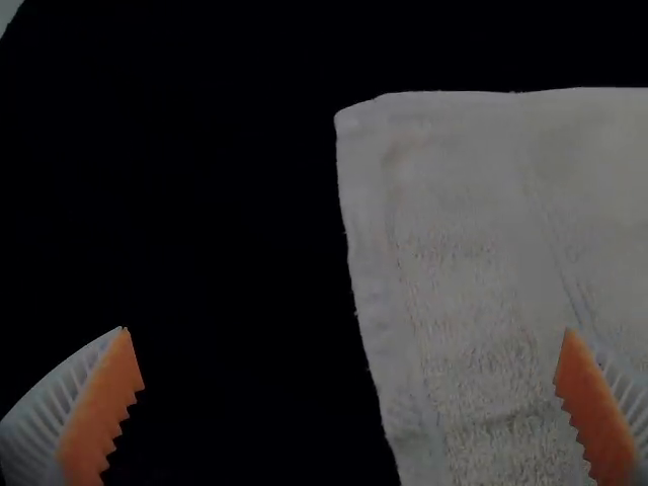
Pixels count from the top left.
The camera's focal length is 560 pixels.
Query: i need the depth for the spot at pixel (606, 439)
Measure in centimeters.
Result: 9.2 cm
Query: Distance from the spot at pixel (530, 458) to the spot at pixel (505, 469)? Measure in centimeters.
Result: 1.0 cm
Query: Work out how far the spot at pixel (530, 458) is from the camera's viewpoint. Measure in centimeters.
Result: 17.5 cm
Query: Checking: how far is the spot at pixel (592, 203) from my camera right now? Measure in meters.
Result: 0.233 m
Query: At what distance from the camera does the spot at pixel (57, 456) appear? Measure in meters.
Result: 0.080 m
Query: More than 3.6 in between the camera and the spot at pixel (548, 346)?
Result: yes
